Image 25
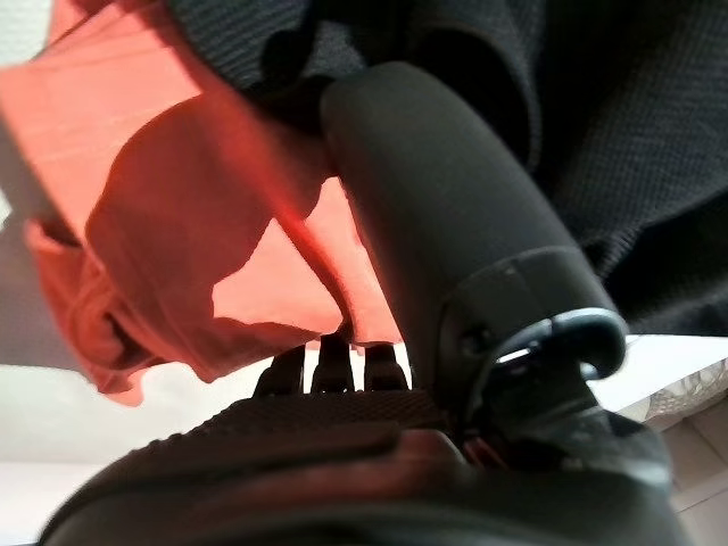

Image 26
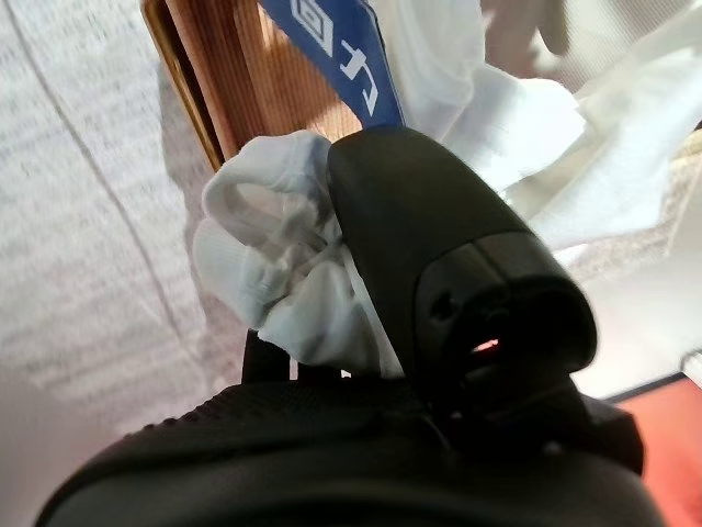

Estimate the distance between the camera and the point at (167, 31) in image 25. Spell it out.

Four inches.

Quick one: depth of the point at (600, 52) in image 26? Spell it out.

Fourteen inches.

